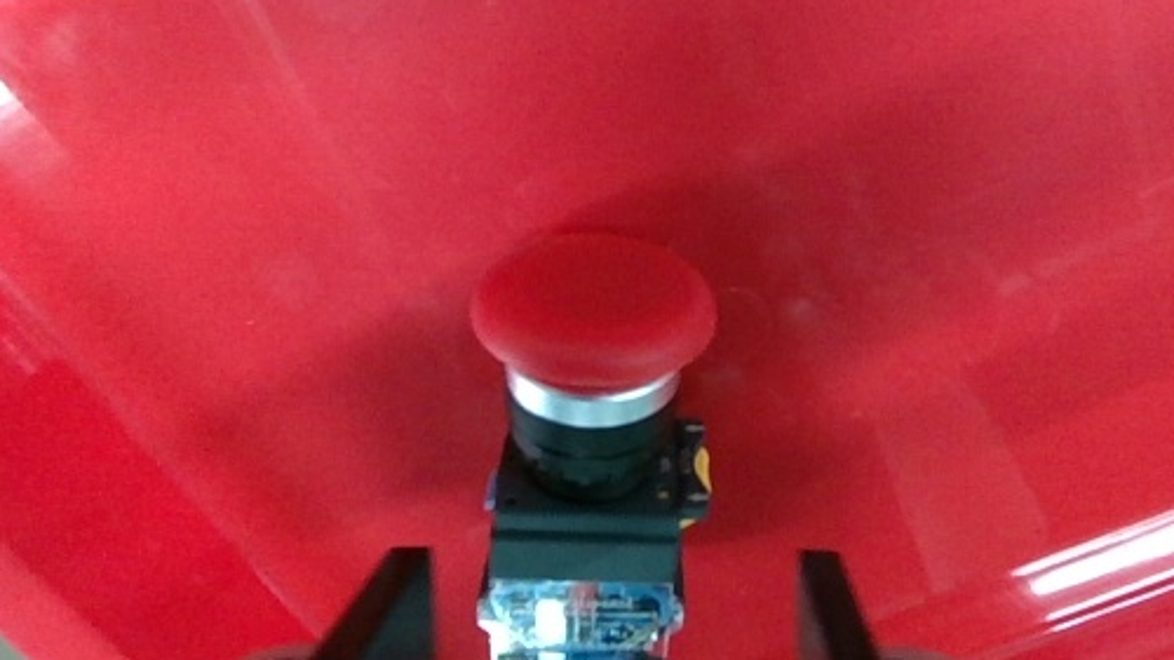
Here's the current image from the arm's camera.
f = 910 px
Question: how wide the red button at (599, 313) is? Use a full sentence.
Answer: In reality, the red button at (599, 313) is 1.5in wide.

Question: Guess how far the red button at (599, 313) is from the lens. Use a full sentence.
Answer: The depth of the red button at (599, 313) is 5.5in.

